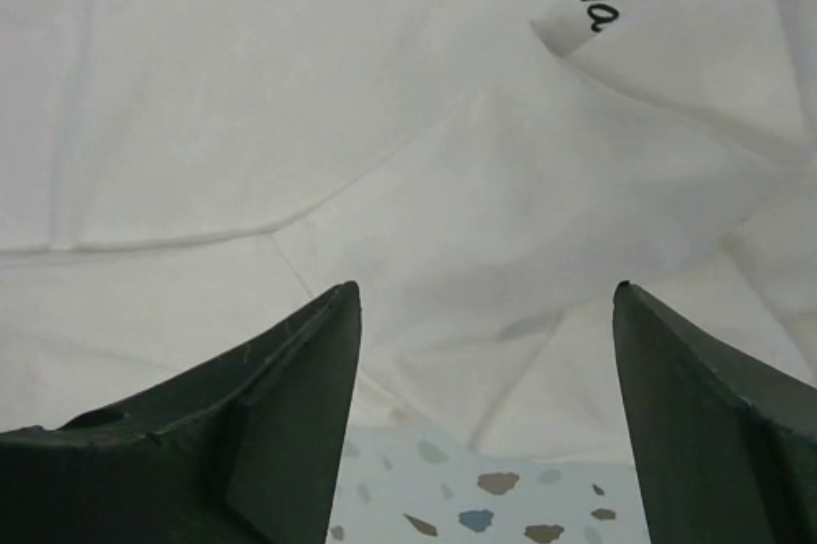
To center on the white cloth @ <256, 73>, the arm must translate left.
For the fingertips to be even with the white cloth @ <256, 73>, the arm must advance 132 millimetres.
